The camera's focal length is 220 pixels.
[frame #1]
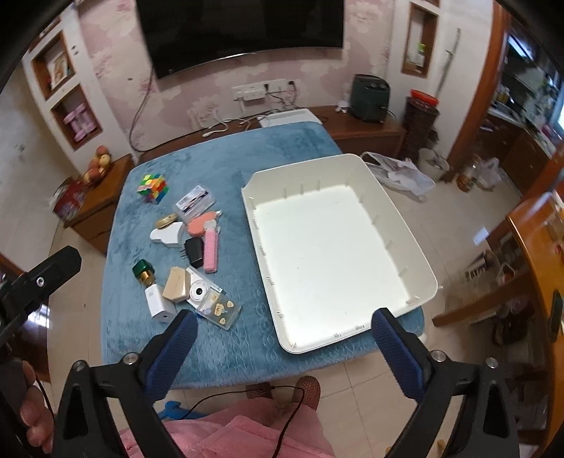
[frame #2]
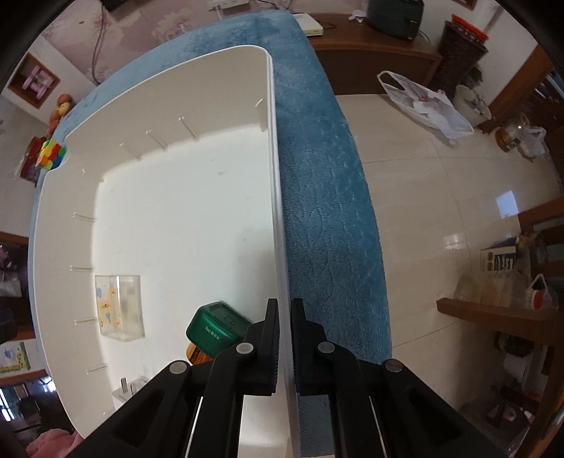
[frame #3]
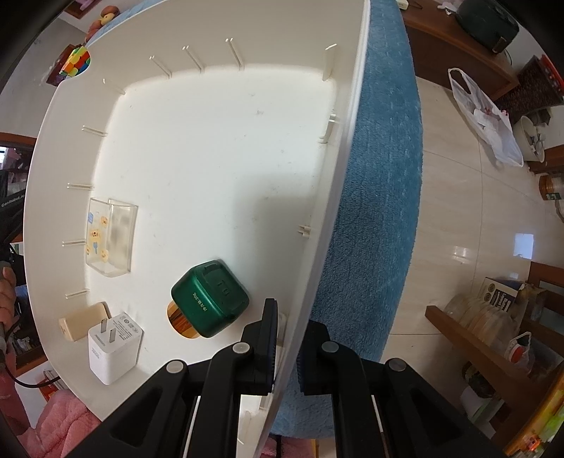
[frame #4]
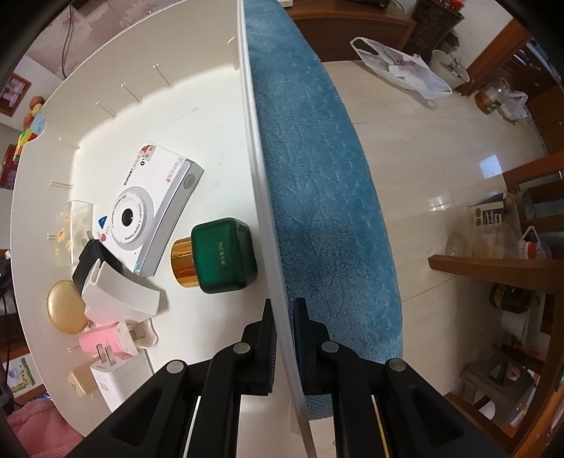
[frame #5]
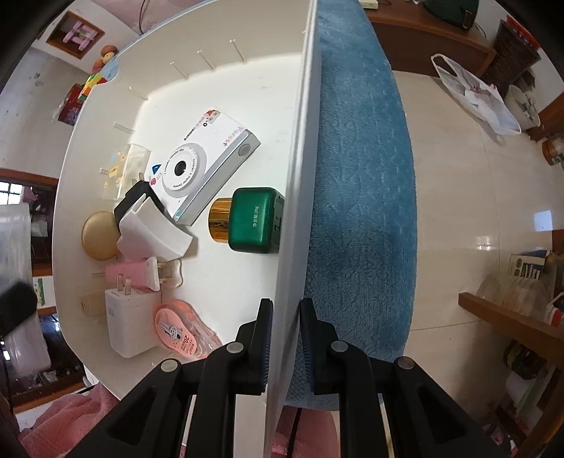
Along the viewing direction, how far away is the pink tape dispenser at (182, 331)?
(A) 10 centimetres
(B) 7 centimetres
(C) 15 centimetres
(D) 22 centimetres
(C) 15 centimetres
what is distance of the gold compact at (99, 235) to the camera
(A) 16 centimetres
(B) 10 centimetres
(A) 16 centimetres
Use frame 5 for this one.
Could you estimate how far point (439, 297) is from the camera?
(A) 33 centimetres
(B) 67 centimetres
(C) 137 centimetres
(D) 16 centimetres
(B) 67 centimetres
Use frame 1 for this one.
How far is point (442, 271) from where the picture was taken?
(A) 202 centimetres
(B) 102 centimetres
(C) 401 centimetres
(B) 102 centimetres
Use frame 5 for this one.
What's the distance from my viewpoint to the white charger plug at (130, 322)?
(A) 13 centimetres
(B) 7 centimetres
(A) 13 centimetres
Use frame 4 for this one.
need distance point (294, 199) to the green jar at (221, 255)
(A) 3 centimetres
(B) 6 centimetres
(B) 6 centimetres
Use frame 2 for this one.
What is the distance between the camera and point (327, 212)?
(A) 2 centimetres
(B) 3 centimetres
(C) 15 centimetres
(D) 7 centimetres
(C) 15 centimetres
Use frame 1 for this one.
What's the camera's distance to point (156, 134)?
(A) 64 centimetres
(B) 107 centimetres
(B) 107 centimetres
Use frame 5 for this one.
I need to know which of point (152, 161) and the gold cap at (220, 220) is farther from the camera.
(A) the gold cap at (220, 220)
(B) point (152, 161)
(B) point (152, 161)
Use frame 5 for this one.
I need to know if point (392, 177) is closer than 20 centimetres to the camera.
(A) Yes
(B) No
(A) Yes
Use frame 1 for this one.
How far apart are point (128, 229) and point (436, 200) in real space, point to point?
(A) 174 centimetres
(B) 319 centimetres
(A) 174 centimetres
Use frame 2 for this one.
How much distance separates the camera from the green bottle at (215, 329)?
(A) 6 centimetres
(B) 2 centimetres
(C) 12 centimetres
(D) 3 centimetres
(C) 12 centimetres
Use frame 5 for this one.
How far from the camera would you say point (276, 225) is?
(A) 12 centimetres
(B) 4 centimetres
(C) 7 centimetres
(A) 12 centimetres
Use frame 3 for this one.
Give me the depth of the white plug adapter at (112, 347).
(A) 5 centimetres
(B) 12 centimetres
(B) 12 centimetres
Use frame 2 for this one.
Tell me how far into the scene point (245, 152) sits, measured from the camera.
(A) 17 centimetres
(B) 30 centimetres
(A) 17 centimetres
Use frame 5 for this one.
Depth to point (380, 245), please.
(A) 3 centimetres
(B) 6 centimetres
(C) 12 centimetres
(C) 12 centimetres
